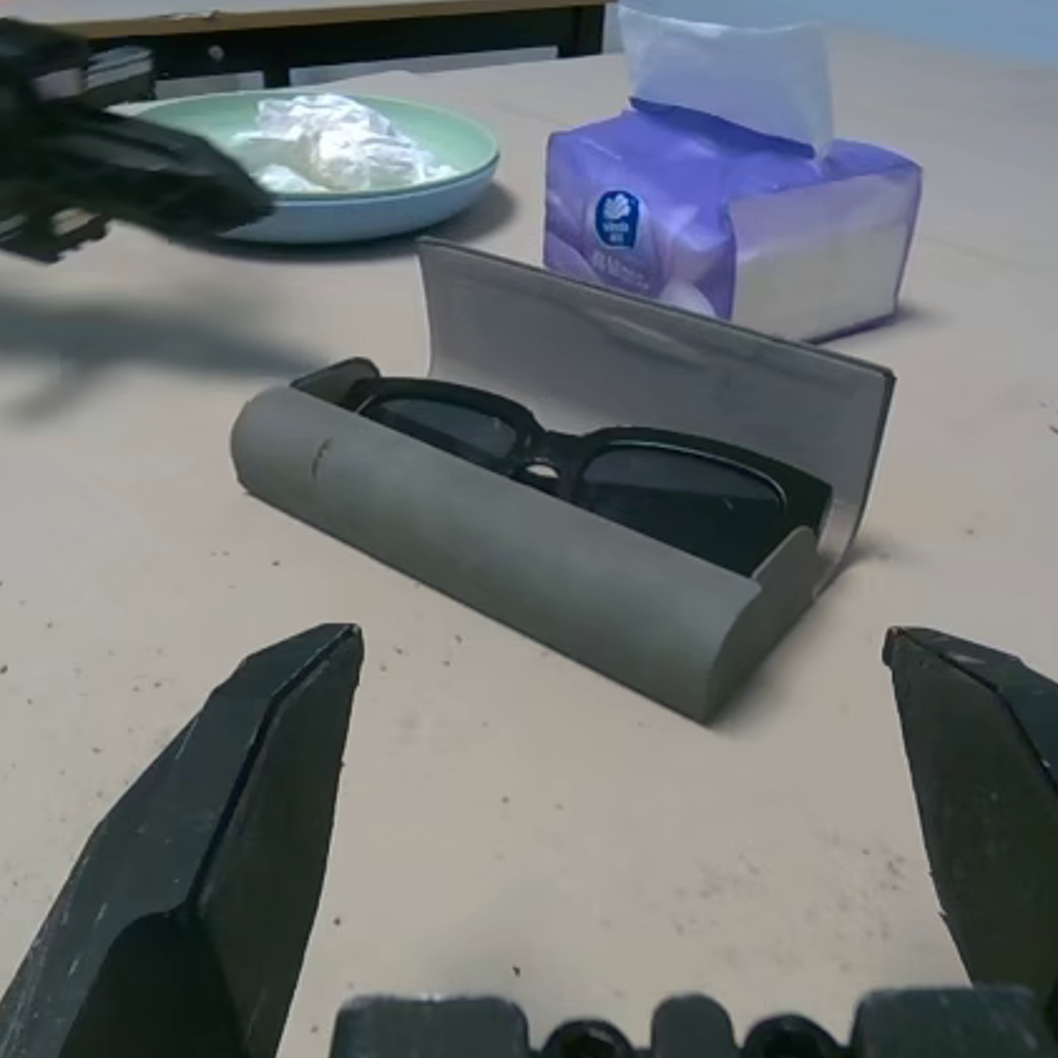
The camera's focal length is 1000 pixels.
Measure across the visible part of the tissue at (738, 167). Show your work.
Physical size ≈ 13.9 cm
Opposite edges: (567, 130), (916, 207)
Apparent size = √((916 − 567)² + (207 − 130)²) = 357 px
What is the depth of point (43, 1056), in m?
0.065
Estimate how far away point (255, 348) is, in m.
0.356
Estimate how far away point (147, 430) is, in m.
0.302
